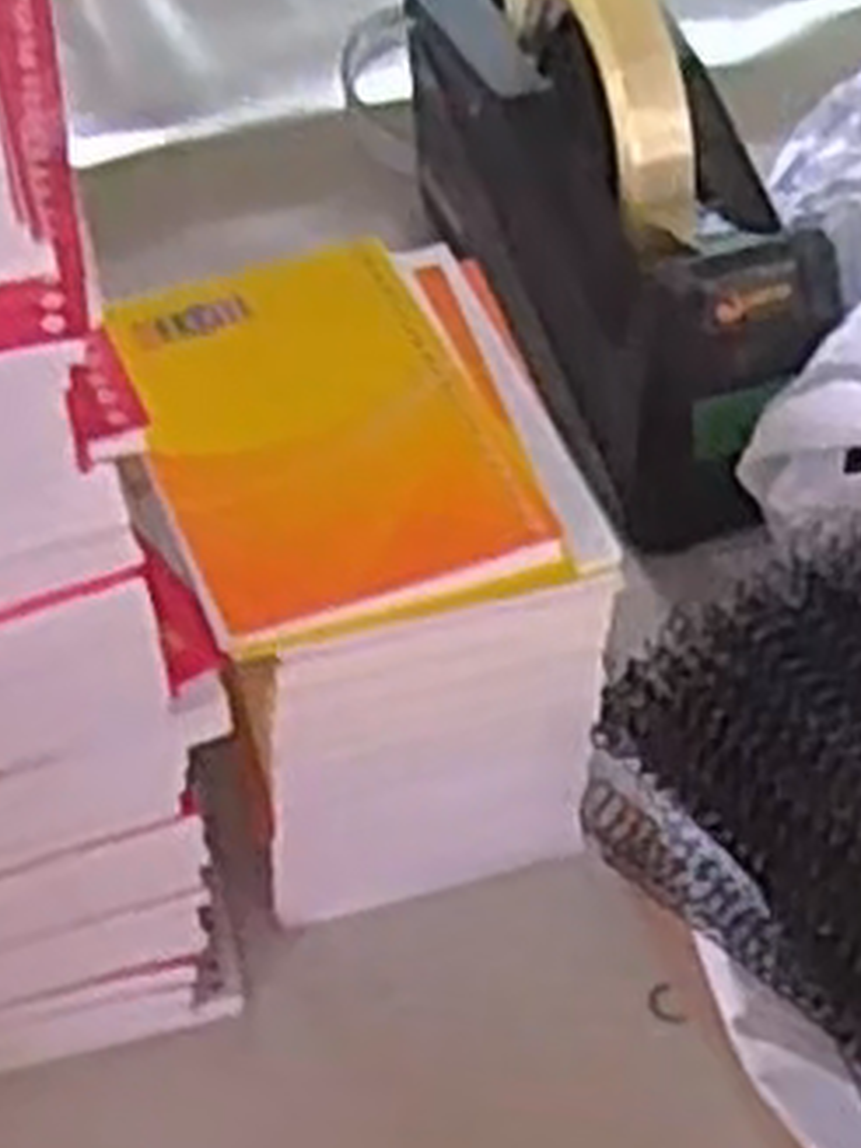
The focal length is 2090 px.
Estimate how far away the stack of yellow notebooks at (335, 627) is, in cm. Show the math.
Opposite edges: (309, 254), (486, 879)
Actual span ~ 16.9 cm
Span in the image = sqrt((486 - 309)**2 + (879 - 254)**2) = 650 px
Depth = focal length * actual span / span in the image = 2090 * 16.9 / 650 = 54.3 cm
